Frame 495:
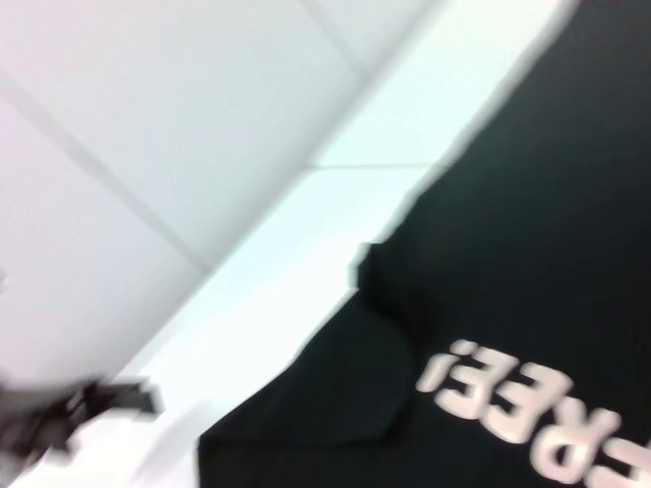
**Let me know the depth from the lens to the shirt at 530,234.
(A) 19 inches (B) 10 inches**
A

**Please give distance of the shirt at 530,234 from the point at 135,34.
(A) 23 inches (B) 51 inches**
A

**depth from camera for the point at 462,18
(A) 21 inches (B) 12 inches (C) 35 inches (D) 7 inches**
C

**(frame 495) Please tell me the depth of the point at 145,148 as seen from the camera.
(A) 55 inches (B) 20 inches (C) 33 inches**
C

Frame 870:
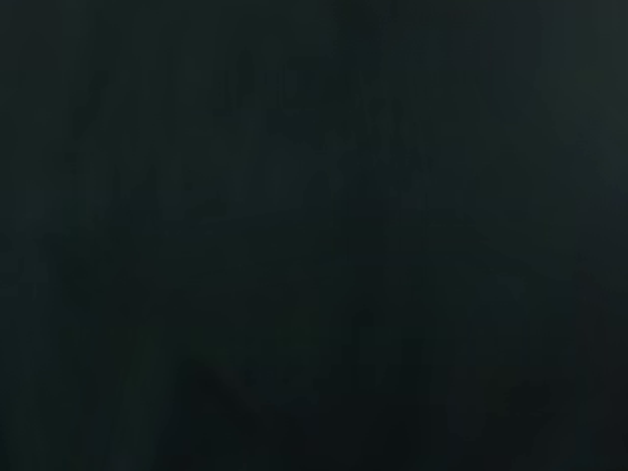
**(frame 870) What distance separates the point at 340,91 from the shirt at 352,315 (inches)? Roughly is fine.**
2 inches

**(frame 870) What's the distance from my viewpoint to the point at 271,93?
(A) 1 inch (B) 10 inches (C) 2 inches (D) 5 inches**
B

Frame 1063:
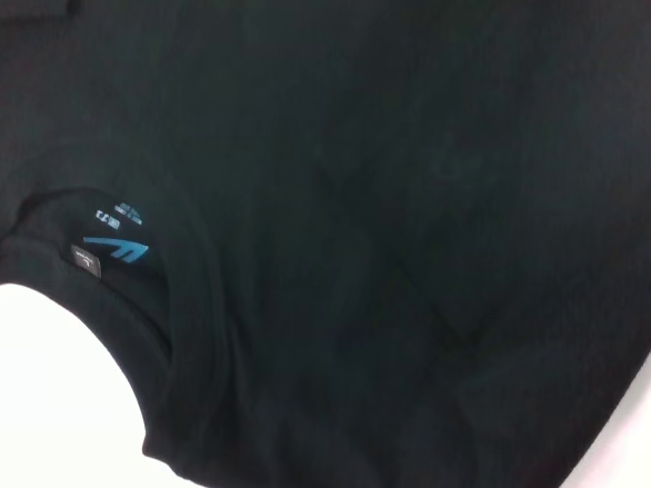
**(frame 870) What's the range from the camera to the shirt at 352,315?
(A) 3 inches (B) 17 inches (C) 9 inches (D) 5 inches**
C

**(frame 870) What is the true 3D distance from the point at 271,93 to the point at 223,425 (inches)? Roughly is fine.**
3 inches

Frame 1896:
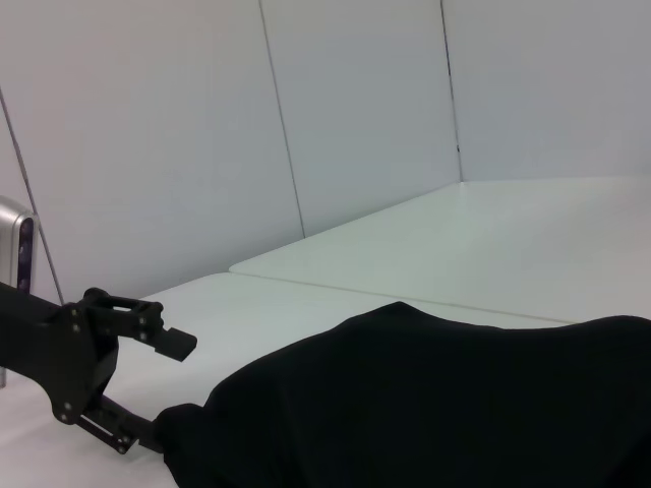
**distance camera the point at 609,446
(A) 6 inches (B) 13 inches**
B

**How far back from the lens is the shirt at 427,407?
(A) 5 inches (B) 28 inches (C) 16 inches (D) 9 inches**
C

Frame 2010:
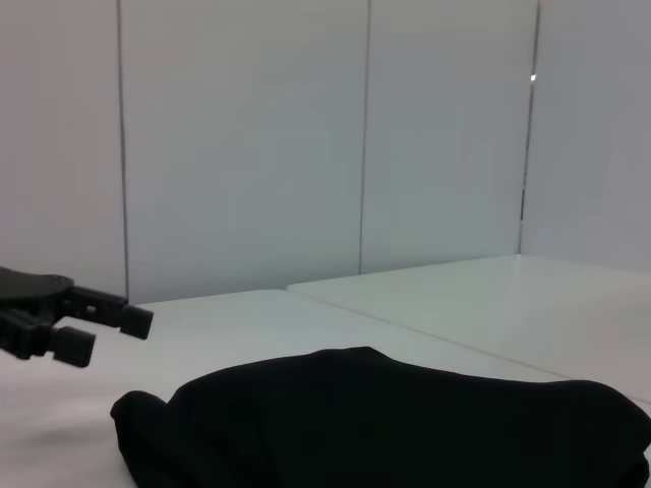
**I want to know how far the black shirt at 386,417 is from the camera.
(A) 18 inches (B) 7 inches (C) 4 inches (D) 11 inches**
A

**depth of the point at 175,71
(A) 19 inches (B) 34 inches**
B

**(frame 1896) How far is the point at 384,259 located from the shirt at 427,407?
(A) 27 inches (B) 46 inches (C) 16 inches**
C

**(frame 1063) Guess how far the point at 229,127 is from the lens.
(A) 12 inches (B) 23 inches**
A

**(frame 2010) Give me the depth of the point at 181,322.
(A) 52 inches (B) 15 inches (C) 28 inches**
C

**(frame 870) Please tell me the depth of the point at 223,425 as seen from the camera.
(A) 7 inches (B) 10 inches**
B

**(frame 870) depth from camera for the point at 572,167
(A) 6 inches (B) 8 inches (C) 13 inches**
B

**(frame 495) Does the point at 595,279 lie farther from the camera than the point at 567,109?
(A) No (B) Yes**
A

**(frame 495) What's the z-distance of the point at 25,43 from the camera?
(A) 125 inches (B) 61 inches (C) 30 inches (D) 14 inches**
C

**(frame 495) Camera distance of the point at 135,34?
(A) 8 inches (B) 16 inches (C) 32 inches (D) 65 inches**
C

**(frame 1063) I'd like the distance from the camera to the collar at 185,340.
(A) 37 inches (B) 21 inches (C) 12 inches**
C

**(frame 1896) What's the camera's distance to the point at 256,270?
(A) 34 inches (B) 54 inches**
A

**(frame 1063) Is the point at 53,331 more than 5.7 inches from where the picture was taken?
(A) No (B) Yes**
B

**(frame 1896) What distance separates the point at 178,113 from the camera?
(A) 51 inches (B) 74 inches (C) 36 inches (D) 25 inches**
C

